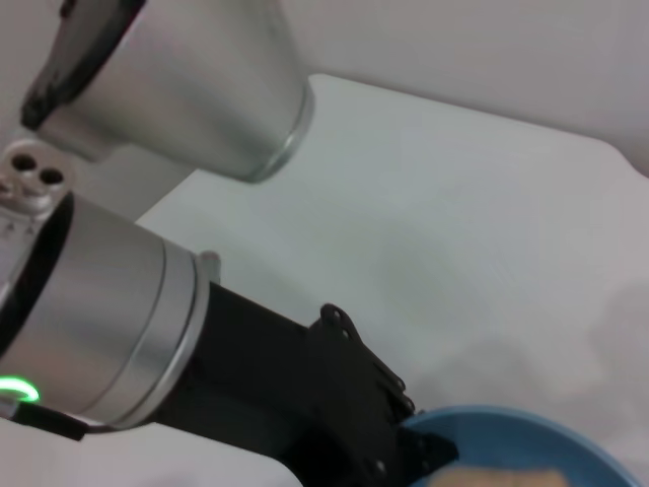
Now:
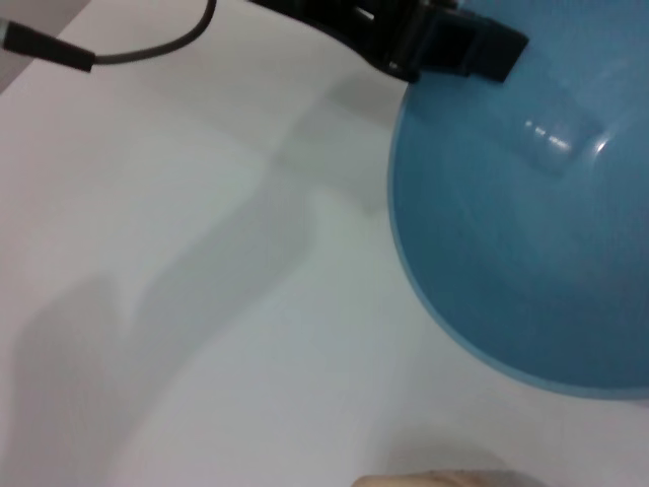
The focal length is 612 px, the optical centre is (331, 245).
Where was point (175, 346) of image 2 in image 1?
out of view
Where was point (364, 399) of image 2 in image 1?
out of view
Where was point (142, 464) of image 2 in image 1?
out of view
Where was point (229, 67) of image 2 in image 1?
[267, 301]
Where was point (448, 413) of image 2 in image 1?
out of view
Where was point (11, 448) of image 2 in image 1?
out of view
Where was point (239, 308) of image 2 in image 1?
out of view
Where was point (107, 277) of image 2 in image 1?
out of view
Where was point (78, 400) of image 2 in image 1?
out of view
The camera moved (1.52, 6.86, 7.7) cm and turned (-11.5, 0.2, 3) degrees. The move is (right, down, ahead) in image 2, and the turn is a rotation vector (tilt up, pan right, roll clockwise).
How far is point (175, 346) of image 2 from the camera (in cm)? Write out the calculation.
Match in image 1: out of view, so can't triangulate
Depth by eye ≈ 31.3 cm
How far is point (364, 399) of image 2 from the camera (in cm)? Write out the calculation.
Match in image 1: out of view, so can't triangulate
Depth by eye ≈ 25.4 cm
